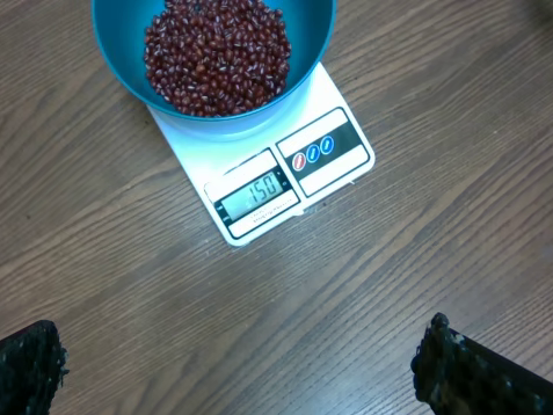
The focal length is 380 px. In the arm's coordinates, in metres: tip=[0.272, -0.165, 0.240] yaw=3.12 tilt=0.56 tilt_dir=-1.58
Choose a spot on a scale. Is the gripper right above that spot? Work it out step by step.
Scale: at (267, 161)
Going straight down, the gripper lands at: (247, 275)
Error right in the image ≈ 0.016 m
Error up in the image ≈ 0.100 m
Image right, in the arm's axes = (cos(yaw), sin(yaw)) = (cos(3.12), sin(3.12)) = (-1.000, 0.022)
Image up, in the arm's axes = (-sin(yaw), cos(yaw)) = (-0.022, -1.000)
Move = error right × image right + error up × image up = 0.016 × (-1.000, 0.022) + 0.100 × (-0.022, -1.000) = (-0.018, -0.100) m
New position = tip + move = (0.272, -0.165) + (-0.018, -0.100) = (0.254, -0.265) m
Length of the move = √((-0.018)² + (-0.100)²) = 0.102 m
Lined up (within 0.02 m)? 0.102 ≥ 0.02, so no
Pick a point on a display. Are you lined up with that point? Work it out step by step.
Display: at (264, 189)
Going straight down, the gripper lands at: (247, 275)
Error right in the image ≈ 0.014 m
Error up in the image ≈ 0.076 m
Image right, in the arm's axes = (cos(yaw), sin(yaw)) = (cos(3.12), sin(3.12)) = (-1.000, 0.022)
Image up, in the arm's axes = (-sin(yaw), cos(yaw)) = (-0.022, -1.000)
Move = error right × image right + error up × image up = 0.014 × (-1.000, 0.022) + 0.076 × (-0.022, -1.000) = (-0.016, -0.076) m
New position = tip + move = (0.272, -0.165) + (-0.016, -0.076) = (0.256, -0.241) m
Length of the move = √((-0.016)² + (-0.076)²) = 0.078 m
Lined up (within 0.02 m)? 0.078 ≥ 0.02, so no
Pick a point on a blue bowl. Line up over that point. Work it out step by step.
Blue bowl: at (121, 16)
Going straight down, the gripper lands at: (247, 275)
Error right in the image ≈ -0.098 m
Error up in the image ≈ 0.199 m
Image right, in the arm's axes = (cos(yaw), sin(yaw)) = (cos(3.12), sin(3.12)) = (-1.000, 0.022)
Image up, in the arm's axes = (-sin(yaw), cos(yaw)) = (-0.022, -1.000)
Move = error right × image right + error up × image up = -0.098 × (-1.000, 0.022) + 0.199 × (-0.022, -1.000) = (0.094, -0.201) m
New position = tip + move = (0.272, -0.165) + (0.094, -0.201) = (0.366, -0.366) m
Length of the move = √(0.094² + (-0.201)²) = 0.222 m
Lined up before the move (within 0.02 m)? 0.222 ≥ 0.02, so no
